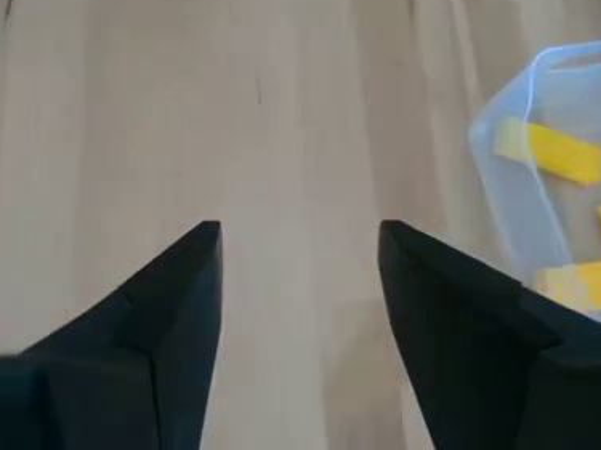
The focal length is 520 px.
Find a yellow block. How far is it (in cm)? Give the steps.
Location: (566, 156)
Opposite edges: (545, 170), (558, 132)
Size in pixels = √((558 − 545)² + (170 − 132)²) = 40 px
Physical size ≈ 2.9 cm
Depth = focal length × physical size ÷ size in pixels = 520 × 2.9 ÷ 40 = 37.7 cm
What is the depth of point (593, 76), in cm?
36.7
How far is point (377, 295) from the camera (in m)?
0.33
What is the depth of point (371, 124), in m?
0.36
